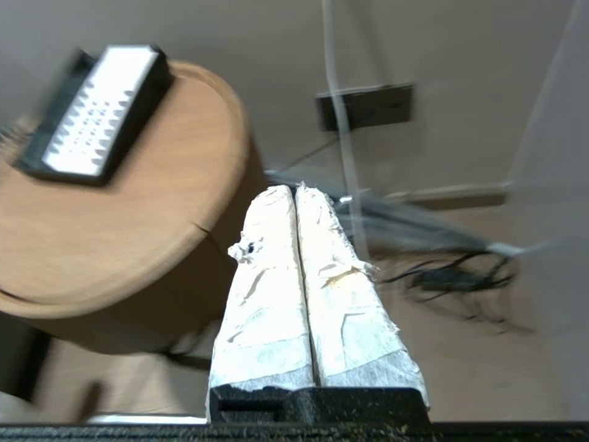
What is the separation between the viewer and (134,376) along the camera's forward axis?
964 millimetres

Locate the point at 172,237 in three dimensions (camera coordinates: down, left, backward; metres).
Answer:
(0.018, 0.130, -0.407)

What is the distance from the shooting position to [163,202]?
0.439m

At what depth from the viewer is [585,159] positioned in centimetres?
65.0

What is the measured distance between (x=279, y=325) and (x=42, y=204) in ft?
1.691

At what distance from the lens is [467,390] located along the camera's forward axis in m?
0.820

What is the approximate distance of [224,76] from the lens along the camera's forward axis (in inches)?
27.78

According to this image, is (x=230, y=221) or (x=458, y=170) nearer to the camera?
(x=230, y=221)

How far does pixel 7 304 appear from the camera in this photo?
397mm

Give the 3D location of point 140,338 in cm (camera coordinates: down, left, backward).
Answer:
(13.7, 18.0, -44.2)

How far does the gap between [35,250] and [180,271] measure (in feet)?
0.640

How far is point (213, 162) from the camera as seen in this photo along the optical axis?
44.6 cm

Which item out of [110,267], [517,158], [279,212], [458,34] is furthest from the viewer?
[517,158]

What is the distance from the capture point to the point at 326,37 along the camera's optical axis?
2.098 ft

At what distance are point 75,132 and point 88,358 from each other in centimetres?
77.6

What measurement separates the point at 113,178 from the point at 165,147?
7.5cm

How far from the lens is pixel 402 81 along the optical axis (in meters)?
0.716

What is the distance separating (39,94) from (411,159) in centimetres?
79.5

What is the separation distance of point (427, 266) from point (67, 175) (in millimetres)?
791

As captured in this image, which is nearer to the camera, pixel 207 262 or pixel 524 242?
pixel 207 262

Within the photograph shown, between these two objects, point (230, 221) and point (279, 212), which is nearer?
point (279, 212)

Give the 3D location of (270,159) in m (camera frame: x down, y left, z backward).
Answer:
(-0.140, 0.058, -0.909)

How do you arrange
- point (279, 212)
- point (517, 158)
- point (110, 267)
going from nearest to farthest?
point (279, 212) < point (110, 267) < point (517, 158)
